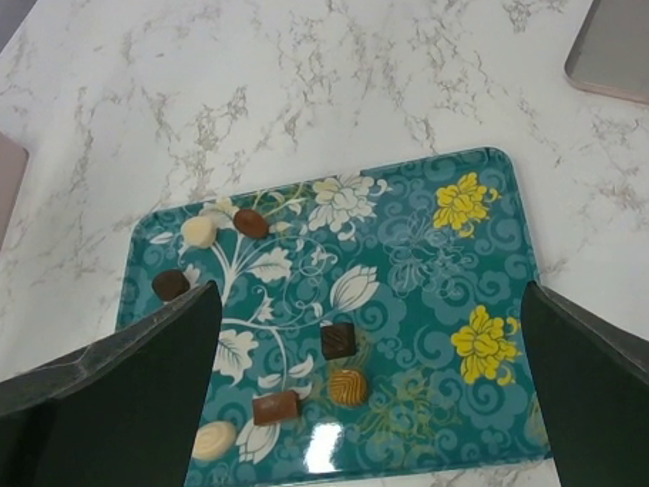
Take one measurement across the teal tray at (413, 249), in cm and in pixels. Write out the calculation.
Physical size ≈ 26.8 cm
Opposite edges: (309, 182), (354, 477)
Apparent size = sqrt((354 - 309)^2 + (477 - 182)^2) = 298 px
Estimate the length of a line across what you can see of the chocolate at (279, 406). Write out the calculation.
Physical size ≈ 3.8 cm
Opposite edges: (253, 413), (298, 402)
Apparent size = sqrt((298 - 253)^2 + (413 - 402)^2) = 46 px
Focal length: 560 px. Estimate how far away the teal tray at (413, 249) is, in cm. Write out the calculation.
Depth = focal length * physical size / apparent size = 560 * 26.8 / 298 = 50.4 cm
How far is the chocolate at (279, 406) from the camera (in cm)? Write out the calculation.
Depth = focal length * physical size / apparent size = 560 * 3.8 / 46 = 46.3 cm
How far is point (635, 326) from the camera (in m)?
0.414
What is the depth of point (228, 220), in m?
0.549
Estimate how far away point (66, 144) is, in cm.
67.0
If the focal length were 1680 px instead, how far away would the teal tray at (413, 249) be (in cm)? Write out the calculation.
Depth = focal length * physical size / apparent size = 1680 * 26.8 / 298 = 151.1 cm
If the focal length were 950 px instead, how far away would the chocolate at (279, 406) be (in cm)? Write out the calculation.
Depth = focal length * physical size / apparent size = 950 * 3.8 / 46 = 78.5 cm
